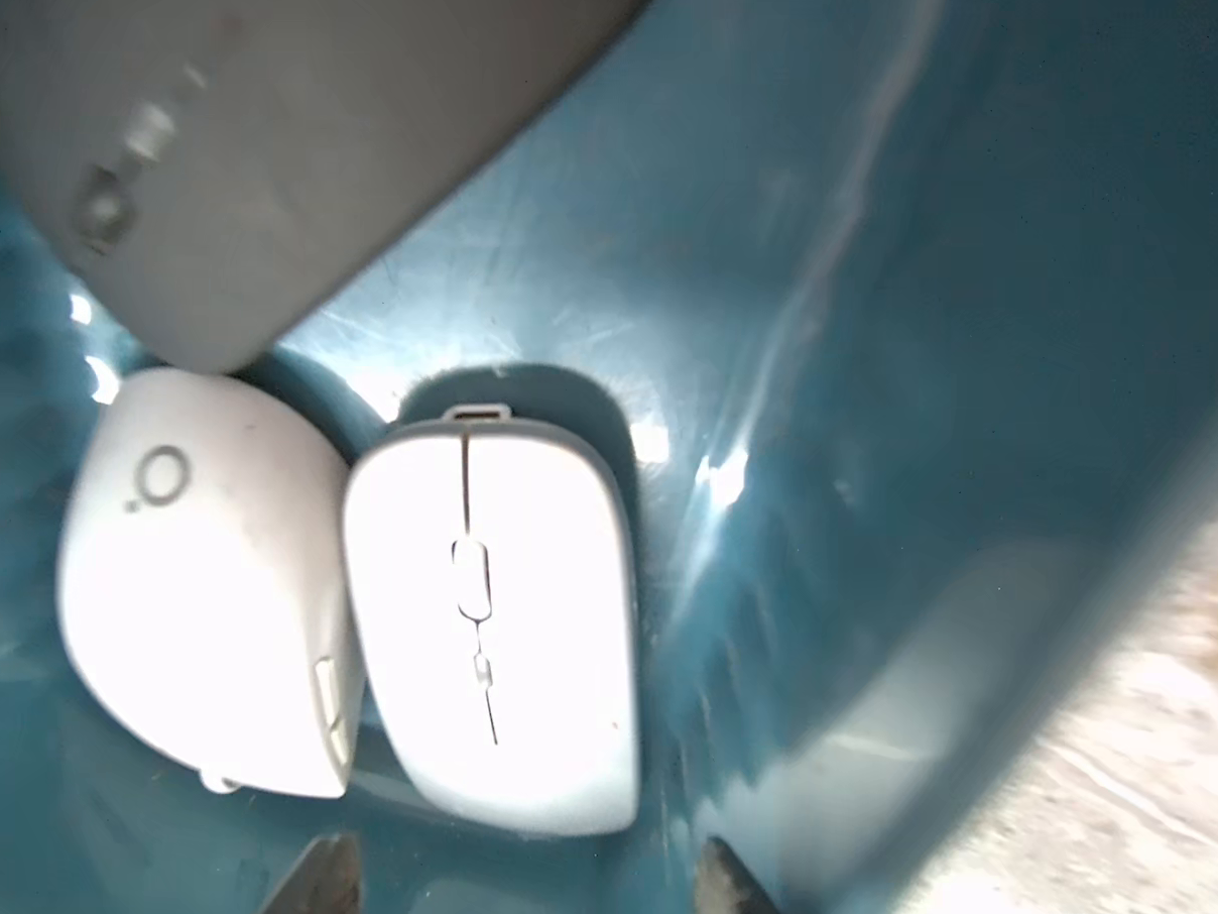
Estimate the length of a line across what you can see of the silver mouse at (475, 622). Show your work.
Actual span ≈ 5.5 cm
Edges: (358, 629), (637, 614)
Apparent span = √((637 - 358)² + (629 - 614)²) = 279 px
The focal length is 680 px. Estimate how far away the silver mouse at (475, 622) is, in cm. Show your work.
Distance from the camera = focal length · actual span / apparent span = 680 · 5.5 / 279 = 13.4 cm
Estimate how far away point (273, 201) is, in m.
0.096
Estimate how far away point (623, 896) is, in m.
0.162
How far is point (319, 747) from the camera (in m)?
0.139
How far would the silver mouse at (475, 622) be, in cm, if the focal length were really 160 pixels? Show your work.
Distance from the camera = focal length · actual span / apparent span = 160 · 5.5 / 279 = 3.2 cm
